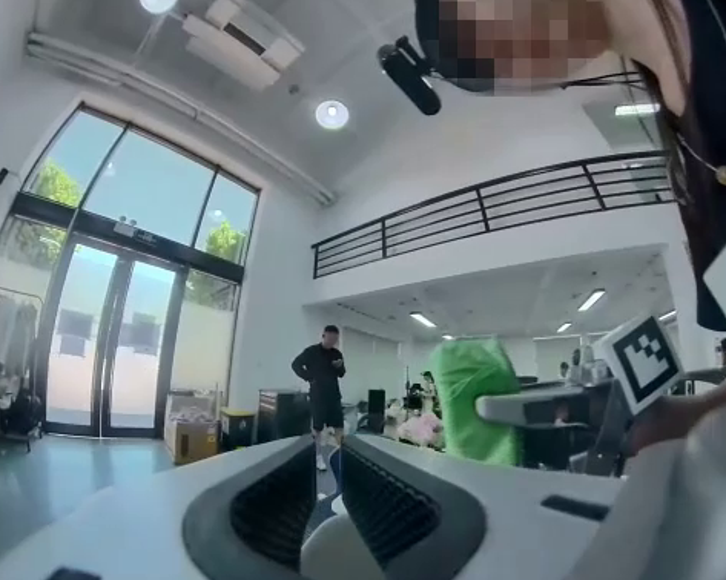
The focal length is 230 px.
[request] From the viewpoint of this shot, is the surface at 112,358 under 0.8 metres away?
[reply] no
[request] From the viewpoint of this shot, is the surface at 306,217 under 11 metres away?
[reply] yes
[request] From the viewpoint of this shot, is the surface at 189,393 under 1 metre away?
[reply] no
[request] From the viewpoint of this shot, is the surface at 197,195 under 1 metre away?
[reply] no
[request] From the viewpoint of this shot, is the surface at 303,166 under 2.2 metres away?
[reply] no
